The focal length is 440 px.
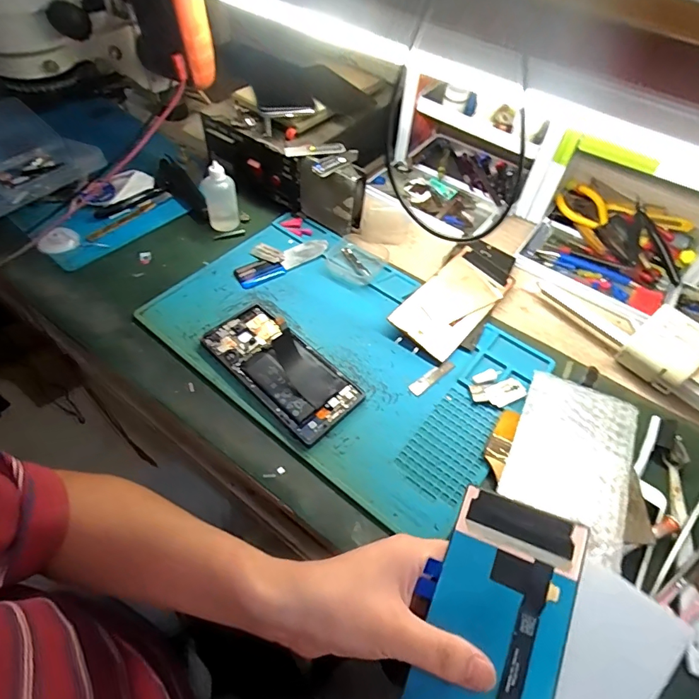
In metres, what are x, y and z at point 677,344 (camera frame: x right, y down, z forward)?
(0.315, -0.005, 0.419)

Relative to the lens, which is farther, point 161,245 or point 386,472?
point 161,245

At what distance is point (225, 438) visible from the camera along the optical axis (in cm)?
38.6

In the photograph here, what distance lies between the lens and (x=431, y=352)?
1.480ft

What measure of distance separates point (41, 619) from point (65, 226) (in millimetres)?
417

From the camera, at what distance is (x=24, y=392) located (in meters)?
1.115

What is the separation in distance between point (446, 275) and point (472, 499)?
285mm

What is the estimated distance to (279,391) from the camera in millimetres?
409

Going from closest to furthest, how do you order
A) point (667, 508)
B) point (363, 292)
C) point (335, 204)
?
1. point (667, 508)
2. point (363, 292)
3. point (335, 204)

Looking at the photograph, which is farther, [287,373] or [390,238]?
[390,238]

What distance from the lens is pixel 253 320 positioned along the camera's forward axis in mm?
457

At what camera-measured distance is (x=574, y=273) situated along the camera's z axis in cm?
54.4

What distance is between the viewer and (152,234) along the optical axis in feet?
1.733

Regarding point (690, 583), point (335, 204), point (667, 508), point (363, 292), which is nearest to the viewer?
point (690, 583)

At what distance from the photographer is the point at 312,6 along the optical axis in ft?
2.062

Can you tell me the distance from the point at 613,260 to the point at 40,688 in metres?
0.661

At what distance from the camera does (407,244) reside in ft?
1.844

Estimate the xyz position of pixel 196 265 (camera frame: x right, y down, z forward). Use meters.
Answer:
(-0.181, -0.100, 0.516)

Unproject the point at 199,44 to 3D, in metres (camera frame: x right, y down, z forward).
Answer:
(-0.156, -0.317, 0.453)

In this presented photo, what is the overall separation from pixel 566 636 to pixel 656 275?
1.512 feet

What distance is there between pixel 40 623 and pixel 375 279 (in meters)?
0.403

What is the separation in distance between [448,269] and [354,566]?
0.350 meters
